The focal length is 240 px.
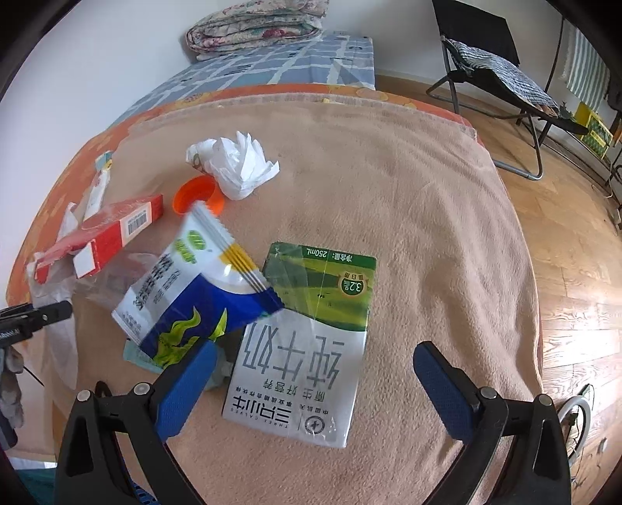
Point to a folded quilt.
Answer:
[256, 23]

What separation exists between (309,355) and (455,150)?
0.299m

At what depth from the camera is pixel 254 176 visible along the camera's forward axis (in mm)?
172

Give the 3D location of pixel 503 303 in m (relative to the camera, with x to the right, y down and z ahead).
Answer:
(0.168, 0.030, 0.162)

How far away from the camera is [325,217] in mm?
199

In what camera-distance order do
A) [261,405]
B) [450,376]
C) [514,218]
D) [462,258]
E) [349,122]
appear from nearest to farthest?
[450,376], [261,405], [462,258], [514,218], [349,122]

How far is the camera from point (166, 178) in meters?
0.239

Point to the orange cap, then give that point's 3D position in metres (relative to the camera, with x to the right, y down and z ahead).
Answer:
(196, 194), at (-0.111, -0.072, 0.199)

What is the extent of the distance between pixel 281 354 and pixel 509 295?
8.05 inches

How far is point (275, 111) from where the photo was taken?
11.27 inches

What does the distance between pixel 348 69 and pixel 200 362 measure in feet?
2.341

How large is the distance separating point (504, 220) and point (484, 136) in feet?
3.595

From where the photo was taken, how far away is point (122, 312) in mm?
110

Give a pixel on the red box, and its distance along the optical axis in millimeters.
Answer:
(113,229), 120 millimeters

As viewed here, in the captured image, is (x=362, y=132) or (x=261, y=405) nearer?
(x=261, y=405)

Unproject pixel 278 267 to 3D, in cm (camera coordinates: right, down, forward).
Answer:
(-1.9, -0.2, 13.2)

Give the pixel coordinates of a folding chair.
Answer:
[483,79]

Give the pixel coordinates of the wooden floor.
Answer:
[575, 248]

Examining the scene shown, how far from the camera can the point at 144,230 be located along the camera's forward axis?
0.206 metres

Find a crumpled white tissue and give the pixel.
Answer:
[237, 163]

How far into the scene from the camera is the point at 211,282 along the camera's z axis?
0.367 ft

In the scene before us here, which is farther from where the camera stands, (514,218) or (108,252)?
(514,218)

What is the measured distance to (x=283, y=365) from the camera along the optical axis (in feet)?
0.369
